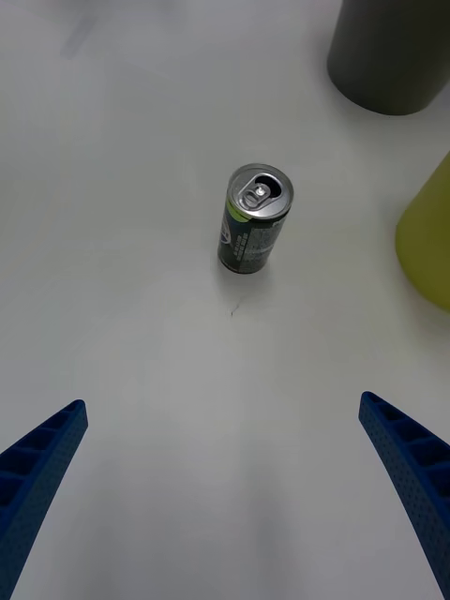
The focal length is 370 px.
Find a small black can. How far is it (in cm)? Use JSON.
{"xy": [254, 220], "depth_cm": 28.2}
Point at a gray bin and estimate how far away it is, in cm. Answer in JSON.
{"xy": [395, 52], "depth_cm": 40.1}
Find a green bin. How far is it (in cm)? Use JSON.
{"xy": [430, 239], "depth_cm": 33.9}
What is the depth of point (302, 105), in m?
0.462
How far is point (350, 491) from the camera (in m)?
0.307
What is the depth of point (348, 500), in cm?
30.4
